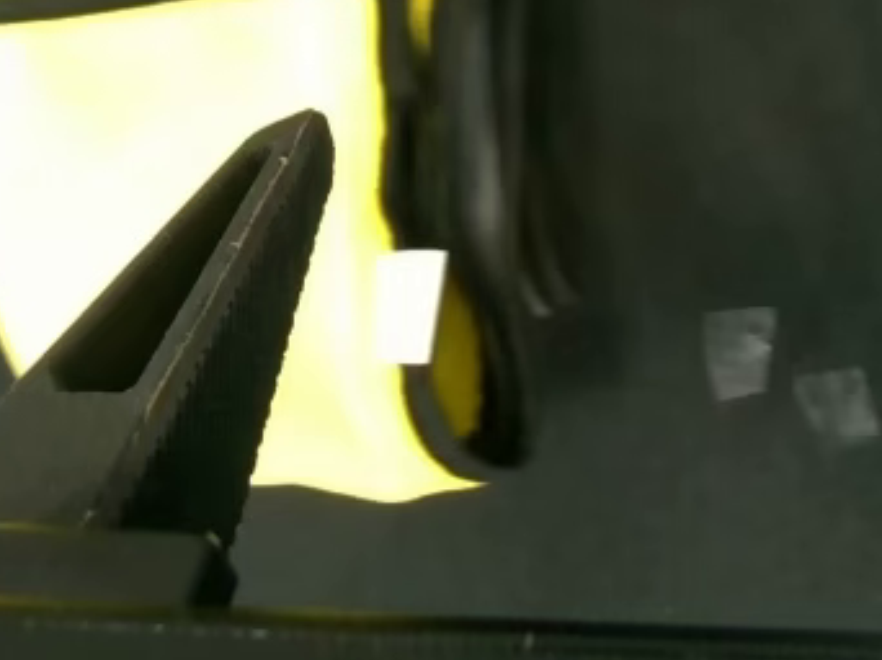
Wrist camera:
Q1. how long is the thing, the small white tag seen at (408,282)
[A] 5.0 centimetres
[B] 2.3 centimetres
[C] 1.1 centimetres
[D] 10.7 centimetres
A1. [B]

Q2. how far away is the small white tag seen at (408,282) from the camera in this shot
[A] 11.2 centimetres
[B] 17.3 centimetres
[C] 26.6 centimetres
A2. [B]

